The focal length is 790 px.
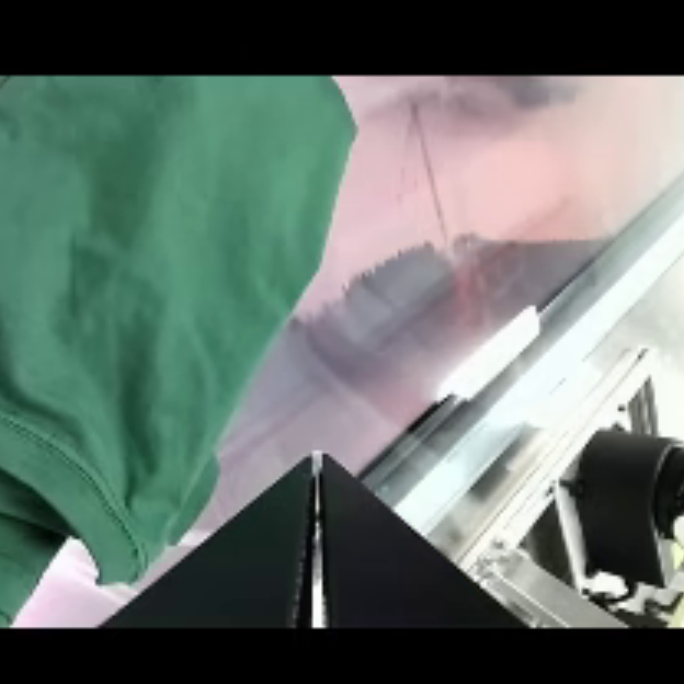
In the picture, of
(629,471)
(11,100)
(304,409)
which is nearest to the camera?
(11,100)

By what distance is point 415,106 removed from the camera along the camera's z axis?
558 mm

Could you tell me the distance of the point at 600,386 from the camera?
2.666ft

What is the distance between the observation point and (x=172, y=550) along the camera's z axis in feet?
1.444

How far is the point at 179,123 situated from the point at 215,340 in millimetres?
108

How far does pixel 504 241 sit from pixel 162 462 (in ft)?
1.273

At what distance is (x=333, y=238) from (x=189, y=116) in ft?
0.483

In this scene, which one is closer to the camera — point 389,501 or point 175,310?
point 175,310

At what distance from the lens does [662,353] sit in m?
0.910

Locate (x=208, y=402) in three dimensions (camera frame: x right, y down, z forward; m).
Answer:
(-0.067, 0.031, 0.395)

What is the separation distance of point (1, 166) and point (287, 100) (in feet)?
0.531

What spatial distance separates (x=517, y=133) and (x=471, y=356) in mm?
188

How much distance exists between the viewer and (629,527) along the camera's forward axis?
0.709m

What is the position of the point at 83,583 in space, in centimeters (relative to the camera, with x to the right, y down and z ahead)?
(-13.3, 12.5, 39.9)

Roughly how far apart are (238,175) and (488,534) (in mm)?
389

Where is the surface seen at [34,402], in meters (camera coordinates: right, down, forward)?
(-0.138, 0.027, 0.349)

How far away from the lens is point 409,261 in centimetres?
57.4

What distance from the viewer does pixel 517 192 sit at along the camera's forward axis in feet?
2.203

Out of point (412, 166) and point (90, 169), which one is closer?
point (90, 169)

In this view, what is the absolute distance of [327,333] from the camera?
0.518 m

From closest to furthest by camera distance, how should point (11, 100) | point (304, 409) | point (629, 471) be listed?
point (11, 100) < point (304, 409) < point (629, 471)

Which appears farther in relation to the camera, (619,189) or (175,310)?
(619,189)

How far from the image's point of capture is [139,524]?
0.382 metres
